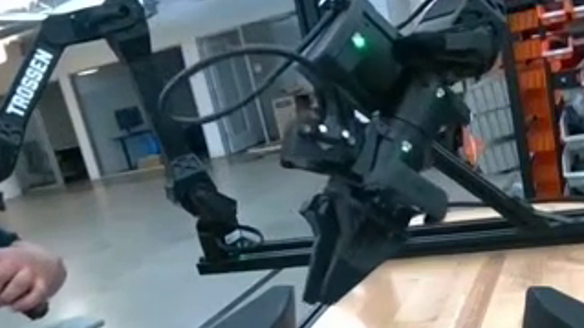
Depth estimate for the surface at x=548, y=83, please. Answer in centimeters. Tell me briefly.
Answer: The surface at x=548, y=83 is at a depth of 234.4 cm.
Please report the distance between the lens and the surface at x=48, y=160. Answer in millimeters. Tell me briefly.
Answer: The estimated depth of the surface at x=48, y=160 from the camera is 4946 mm.
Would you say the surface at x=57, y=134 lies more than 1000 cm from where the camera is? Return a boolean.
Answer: false
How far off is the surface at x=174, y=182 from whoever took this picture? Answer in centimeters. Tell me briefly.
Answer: The surface at x=174, y=182 sits 82.8 cm from the camera.
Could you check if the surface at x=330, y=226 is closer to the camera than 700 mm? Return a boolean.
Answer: true
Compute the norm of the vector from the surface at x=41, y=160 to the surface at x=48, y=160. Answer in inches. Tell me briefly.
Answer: From the surface at x=41, y=160 to the surface at x=48, y=160 it is 2.3 in.
